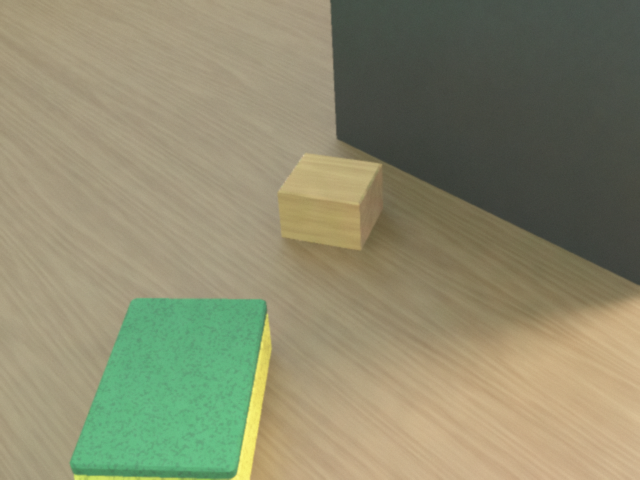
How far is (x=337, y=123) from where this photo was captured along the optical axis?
0.523m

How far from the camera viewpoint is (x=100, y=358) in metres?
0.385

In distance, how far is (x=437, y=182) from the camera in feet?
1.572

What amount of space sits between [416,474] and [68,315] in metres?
0.184

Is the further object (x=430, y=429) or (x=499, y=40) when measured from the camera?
(x=499, y=40)

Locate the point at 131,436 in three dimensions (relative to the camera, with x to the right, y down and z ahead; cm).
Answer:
(-6.8, 7.0, 31.0)

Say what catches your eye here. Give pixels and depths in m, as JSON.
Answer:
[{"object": "block", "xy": [331, 201], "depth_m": 0.425}]

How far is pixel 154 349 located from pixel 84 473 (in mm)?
60

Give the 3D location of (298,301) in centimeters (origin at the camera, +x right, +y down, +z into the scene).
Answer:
(-1.0, 2.9, 40.9)

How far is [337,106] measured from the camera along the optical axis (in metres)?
0.516

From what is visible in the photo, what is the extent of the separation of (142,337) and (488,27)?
21.2cm

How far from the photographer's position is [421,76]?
452mm

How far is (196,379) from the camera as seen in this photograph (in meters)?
0.331

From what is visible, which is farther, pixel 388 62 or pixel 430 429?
pixel 388 62

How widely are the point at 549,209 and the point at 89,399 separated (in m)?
0.234

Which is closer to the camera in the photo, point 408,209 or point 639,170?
point 639,170

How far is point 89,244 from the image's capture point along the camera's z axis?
17.90 inches

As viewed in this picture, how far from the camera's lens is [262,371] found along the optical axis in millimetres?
356
